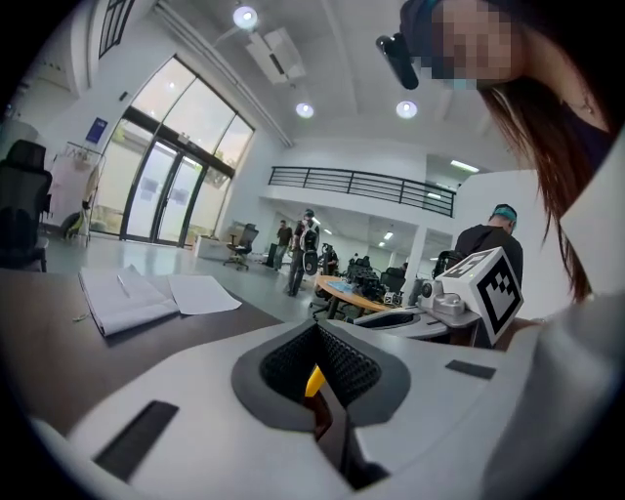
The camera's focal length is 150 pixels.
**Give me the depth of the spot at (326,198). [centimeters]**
410.4

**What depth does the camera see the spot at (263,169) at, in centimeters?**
460.8

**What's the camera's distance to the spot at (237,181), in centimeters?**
393.6

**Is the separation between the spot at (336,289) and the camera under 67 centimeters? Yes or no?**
No.

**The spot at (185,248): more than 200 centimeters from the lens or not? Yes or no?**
Yes.

